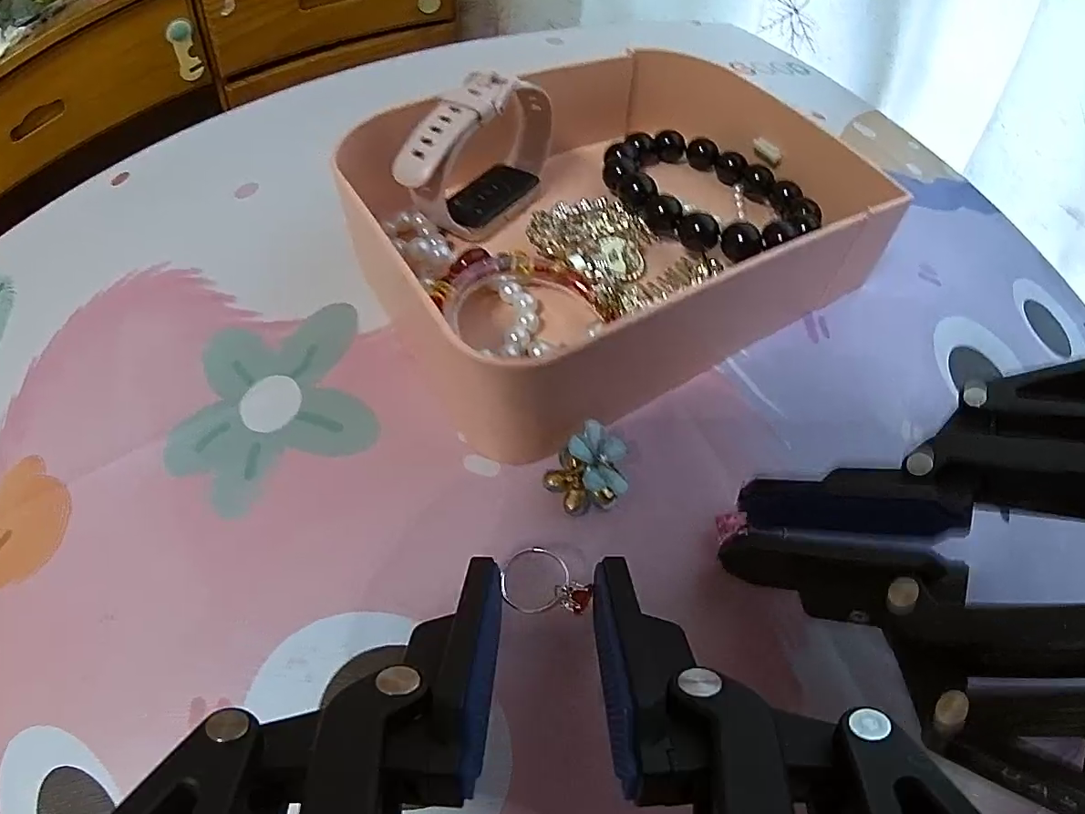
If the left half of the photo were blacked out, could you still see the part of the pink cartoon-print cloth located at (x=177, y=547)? no
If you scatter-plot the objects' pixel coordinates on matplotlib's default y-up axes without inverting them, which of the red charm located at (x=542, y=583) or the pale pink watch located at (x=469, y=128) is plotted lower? the pale pink watch
